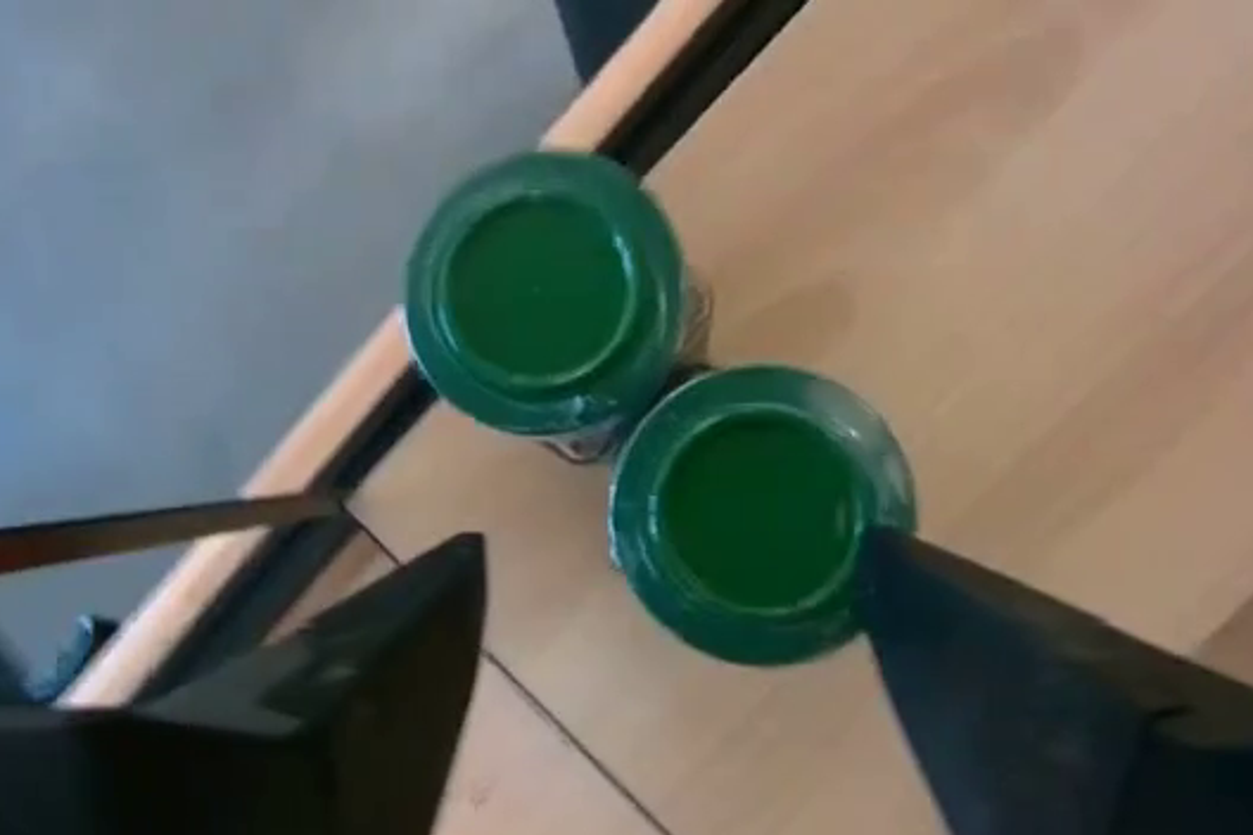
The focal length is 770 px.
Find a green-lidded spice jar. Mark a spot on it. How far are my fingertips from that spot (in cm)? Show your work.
Where the fingertips would meet: pixel (665, 568), depth: about 11.0 cm
Green-lidded spice jar: pixel (554, 304), depth: about 11.2 cm
Ahead = object depth - fingertip depth = 11.2 - 11.0 = 0.2 cm
Right of the fingertips: about -1.6 cm
Down from the fingertips: about -3.8 cm
Straight-line distance = sqrt(ahead^2 + right^2 + down^2) = sqrt(0.2^2 + (-1.6)^2 + (-3.8)^2) = 4.1 cm
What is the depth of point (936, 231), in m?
0.210
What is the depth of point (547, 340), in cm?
11.2
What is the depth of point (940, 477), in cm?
20.9
